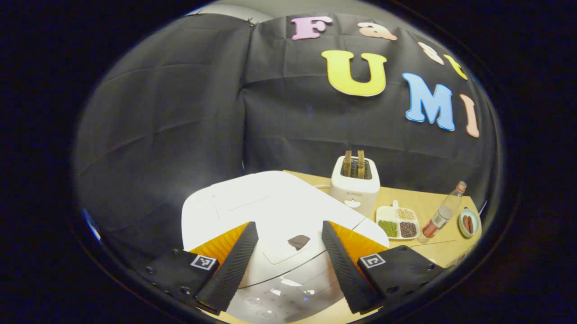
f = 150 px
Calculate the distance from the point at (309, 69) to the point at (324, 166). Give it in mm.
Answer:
638 mm
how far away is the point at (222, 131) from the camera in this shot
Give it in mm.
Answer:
814 mm
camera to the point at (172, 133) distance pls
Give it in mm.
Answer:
540 mm
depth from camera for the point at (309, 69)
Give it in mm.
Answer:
623 mm
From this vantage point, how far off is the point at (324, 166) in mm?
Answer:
814 mm
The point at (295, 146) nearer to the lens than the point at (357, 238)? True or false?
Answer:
false
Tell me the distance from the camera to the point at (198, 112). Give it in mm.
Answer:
640 mm
